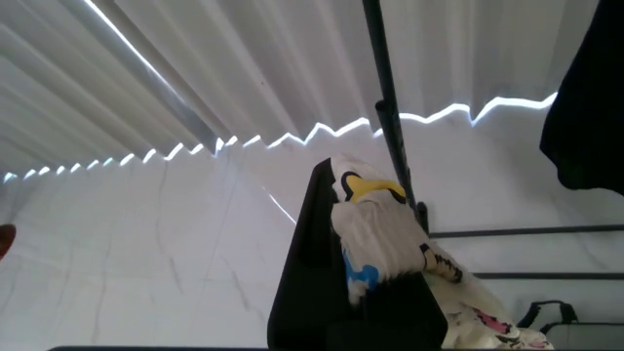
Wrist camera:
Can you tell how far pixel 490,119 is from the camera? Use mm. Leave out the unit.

1274

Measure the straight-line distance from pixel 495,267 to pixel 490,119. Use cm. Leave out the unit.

60.8

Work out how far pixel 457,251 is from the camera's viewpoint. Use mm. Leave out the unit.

1072

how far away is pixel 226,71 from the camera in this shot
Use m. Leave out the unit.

1.290

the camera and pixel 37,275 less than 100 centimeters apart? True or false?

False

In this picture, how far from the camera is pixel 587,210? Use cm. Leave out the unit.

99.4

